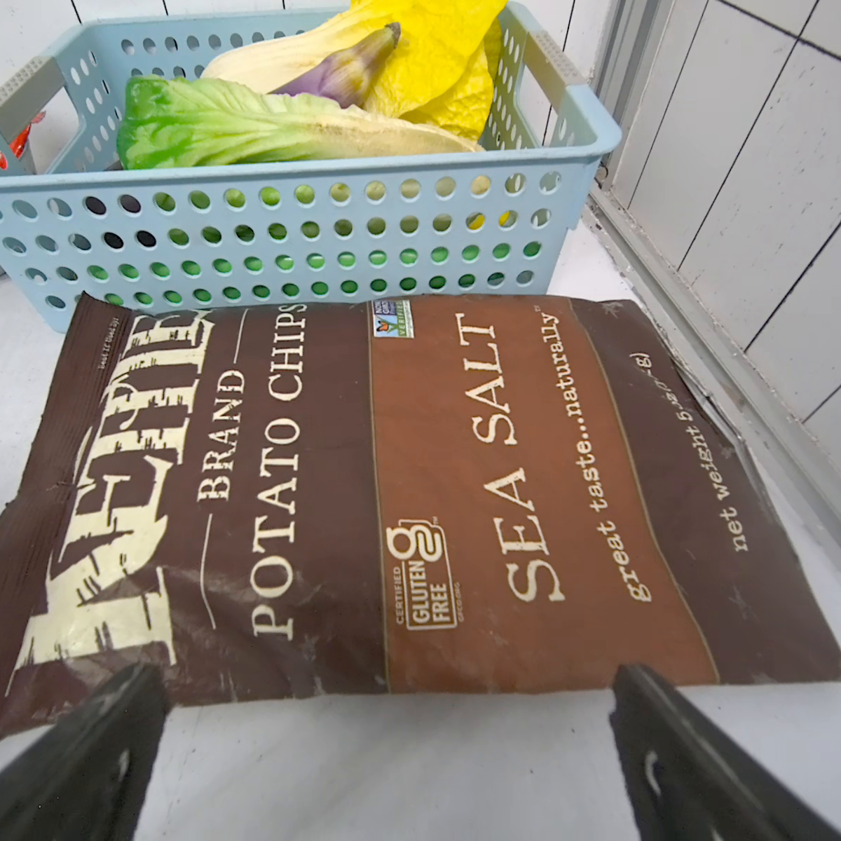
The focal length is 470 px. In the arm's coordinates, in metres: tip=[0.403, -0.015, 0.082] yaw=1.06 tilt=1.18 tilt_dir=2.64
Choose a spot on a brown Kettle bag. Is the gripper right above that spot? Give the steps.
Brown Kettle bag: pixel (388, 495)
Spot straight below the gripper: (391, 749)
Error right in the picture ≈ -0.001 m
Error up in the picture ≈ 0.064 m
Picture right, in the arm's axes = (cos(yaw), sin(yaw)) = (cos(1.06), sin(1.06)) = (0.489, 0.872)
Picture up, in the arm's axes = (-sin(yaw), cos(yaw)) = (-0.872, 0.489)
Move = error right × picture right + error up × picture up = -0.001 × (0.489, 0.872) + 0.064 × (-0.872, 0.489) = (-0.056, 0.030) m
New position = tip + move = (0.403, -0.015) + (-0.056, 0.030) = (0.347, 0.015) m
Length of the move = √((-0.056)² + 0.030²) = 0.064 m
Lined up (within 0.02 m)? 0.064 ≥ 0.02, so no
